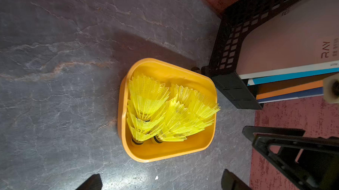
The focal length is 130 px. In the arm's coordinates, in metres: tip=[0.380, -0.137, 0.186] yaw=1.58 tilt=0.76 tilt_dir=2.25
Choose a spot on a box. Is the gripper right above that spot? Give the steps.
Box: pixel (159, 156)
Going straight down, the gripper lands at: (106, 135)
Error right in the image ≈ 0.074 m
Error up in the image ≈ -0.035 m
Image right, in the arm's axes = (cos(yaw), sin(yaw)) = (cos(1.58), sin(1.58)) = (-0.009, 1.000)
Image up, in the arm's axes = (-sin(yaw), cos(yaw)) = (-1.000, -0.009)
Move = error right · image right + error up · image up = 0.074 · (-0.009, 1.000) + (-0.035) · (-1.000, -0.009) = (0.034, 0.074) m
New position = tip + move = (0.380, -0.137) + (0.034, 0.074) = (0.414, -0.063) m
Distance to move = √(0.034² + 0.074²) = 0.081 m
Lined up (within 0.02 m)? 0.081 ≥ 0.02, so no
